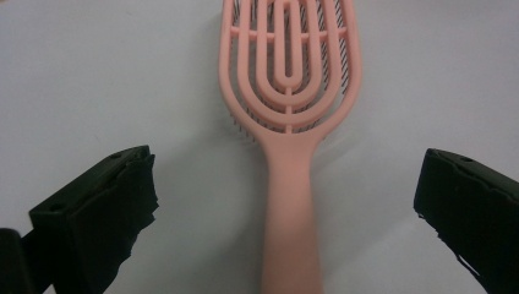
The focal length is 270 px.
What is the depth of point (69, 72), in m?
0.181
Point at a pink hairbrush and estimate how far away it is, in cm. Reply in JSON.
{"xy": [293, 63], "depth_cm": 13.8}
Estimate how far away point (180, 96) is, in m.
0.171
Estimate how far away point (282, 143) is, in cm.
13.1
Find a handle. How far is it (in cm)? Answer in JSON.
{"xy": [290, 277], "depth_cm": 10.6}
